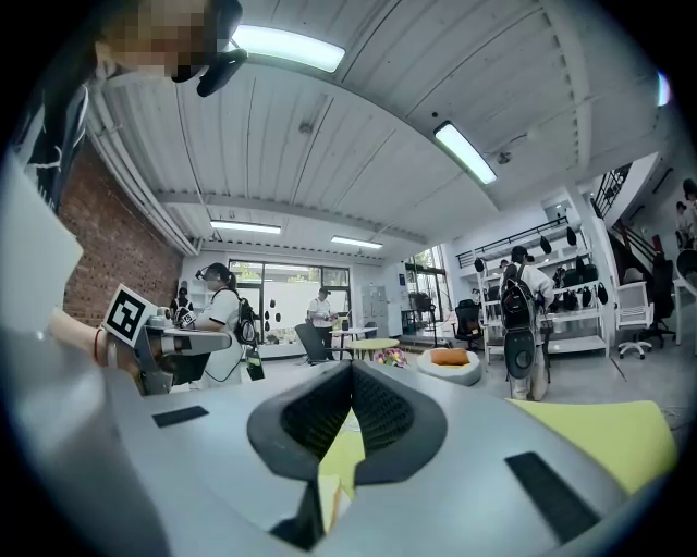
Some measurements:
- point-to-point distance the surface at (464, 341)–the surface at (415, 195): 303 cm
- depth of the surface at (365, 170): 197 cm
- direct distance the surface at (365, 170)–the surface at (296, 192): 109 cm
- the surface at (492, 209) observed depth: 250 cm
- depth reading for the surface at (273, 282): 423 cm
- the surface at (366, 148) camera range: 163 cm
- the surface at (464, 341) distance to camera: 292 cm
